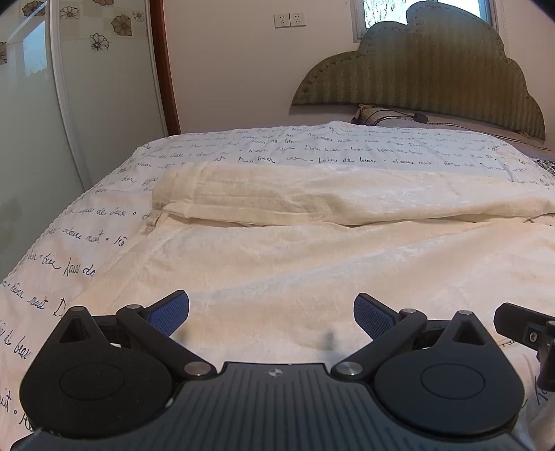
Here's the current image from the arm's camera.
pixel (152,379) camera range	5.2 centimeters
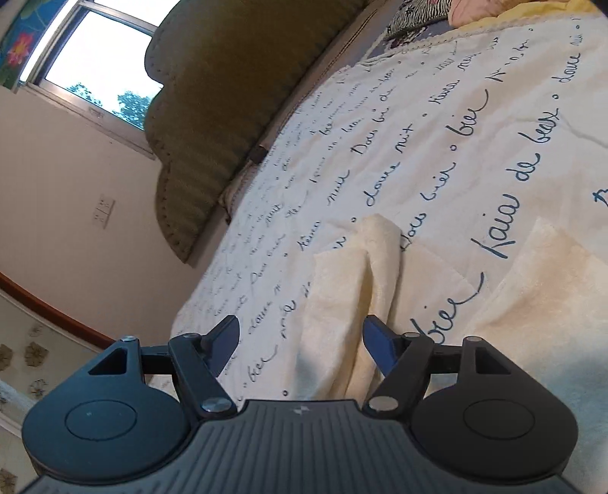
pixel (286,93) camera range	123.6 centimeters
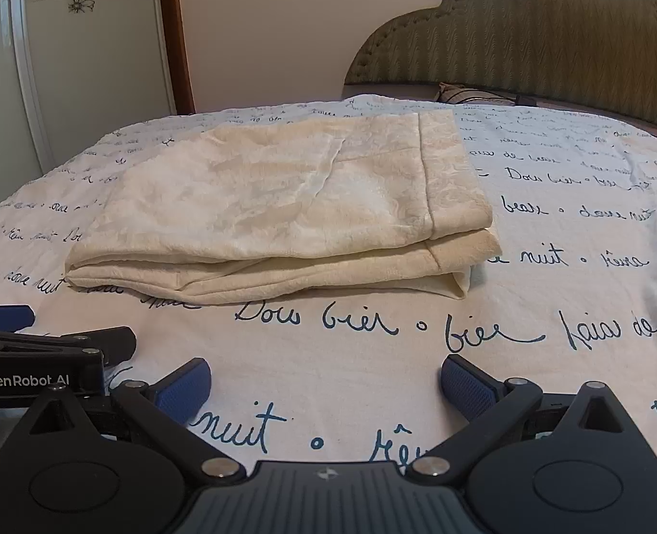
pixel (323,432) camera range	12.7 centimeters
